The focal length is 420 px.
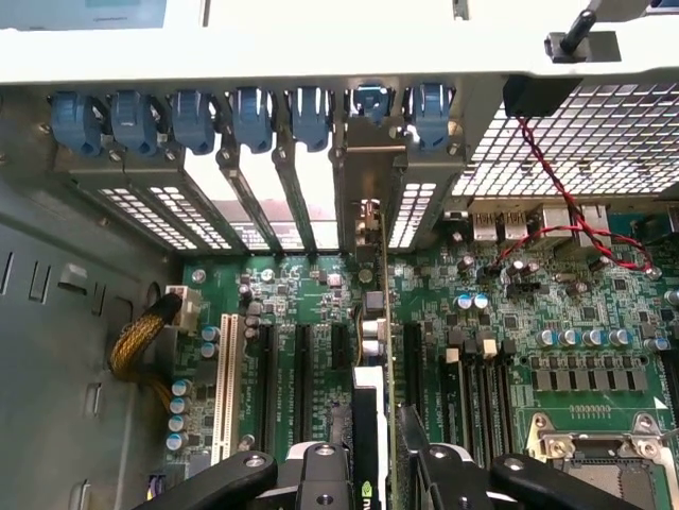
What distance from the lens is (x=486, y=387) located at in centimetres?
22.6

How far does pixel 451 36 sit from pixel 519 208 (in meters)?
0.146

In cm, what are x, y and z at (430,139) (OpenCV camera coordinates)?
(3.1, -4.1, 14.2)

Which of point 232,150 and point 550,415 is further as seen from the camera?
point 550,415

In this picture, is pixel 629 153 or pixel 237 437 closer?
pixel 629 153

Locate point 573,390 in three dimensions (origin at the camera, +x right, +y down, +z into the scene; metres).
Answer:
(0.128, 0.071, 0.226)

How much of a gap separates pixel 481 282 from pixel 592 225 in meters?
0.066

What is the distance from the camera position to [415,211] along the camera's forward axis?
187 mm

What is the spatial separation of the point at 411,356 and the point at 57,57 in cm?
20.0

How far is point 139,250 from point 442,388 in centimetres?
17.8

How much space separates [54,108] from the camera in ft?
0.451

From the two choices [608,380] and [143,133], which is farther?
[608,380]

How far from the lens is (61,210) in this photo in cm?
15.7

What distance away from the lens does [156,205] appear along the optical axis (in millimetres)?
178

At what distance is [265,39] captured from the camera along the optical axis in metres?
0.113

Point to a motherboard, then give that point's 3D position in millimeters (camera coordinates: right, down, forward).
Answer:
[510, 319], at (99, 34, 239)

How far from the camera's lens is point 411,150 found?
5.80 inches

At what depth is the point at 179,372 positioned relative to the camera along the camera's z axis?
0.773 feet

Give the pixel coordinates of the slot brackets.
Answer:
(213,216)
